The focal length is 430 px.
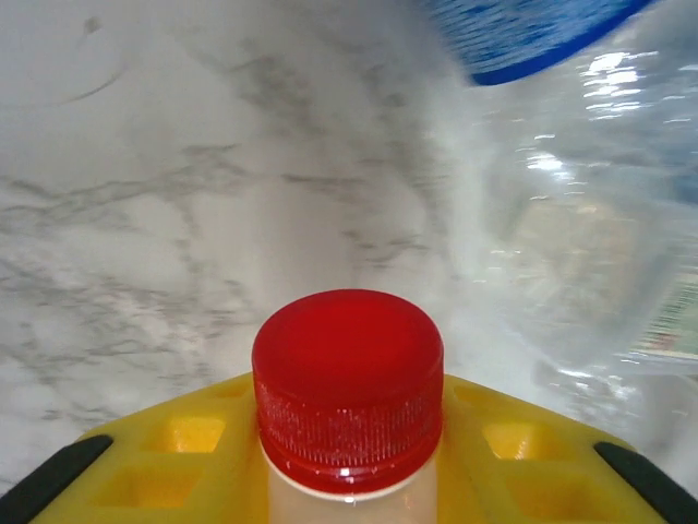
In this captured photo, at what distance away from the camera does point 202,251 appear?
124 mm

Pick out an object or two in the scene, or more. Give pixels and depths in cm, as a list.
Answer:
- red cap (347, 382): 6.4 cm
- blue label (534, 26): 8.5 cm

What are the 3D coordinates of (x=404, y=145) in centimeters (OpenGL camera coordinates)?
(1.8, 3.6, -13.6)

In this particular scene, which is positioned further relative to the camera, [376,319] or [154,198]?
[154,198]

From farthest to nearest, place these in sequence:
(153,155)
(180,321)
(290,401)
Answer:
(180,321), (153,155), (290,401)

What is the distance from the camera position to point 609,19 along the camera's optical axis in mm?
81

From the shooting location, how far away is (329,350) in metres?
0.07

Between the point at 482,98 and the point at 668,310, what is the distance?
8.4 centimetres

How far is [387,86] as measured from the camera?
12.6 centimetres

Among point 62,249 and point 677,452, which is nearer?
point 62,249

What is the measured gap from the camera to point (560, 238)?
17.8 cm

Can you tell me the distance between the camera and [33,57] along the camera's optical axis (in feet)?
0.31

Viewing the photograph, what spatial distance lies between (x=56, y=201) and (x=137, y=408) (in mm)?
69

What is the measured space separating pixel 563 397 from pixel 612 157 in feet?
0.43

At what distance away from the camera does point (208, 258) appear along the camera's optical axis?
12.6 cm

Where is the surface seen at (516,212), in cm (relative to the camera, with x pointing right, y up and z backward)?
(6.5, 1.8, -16.4)

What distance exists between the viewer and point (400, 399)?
0.06 meters
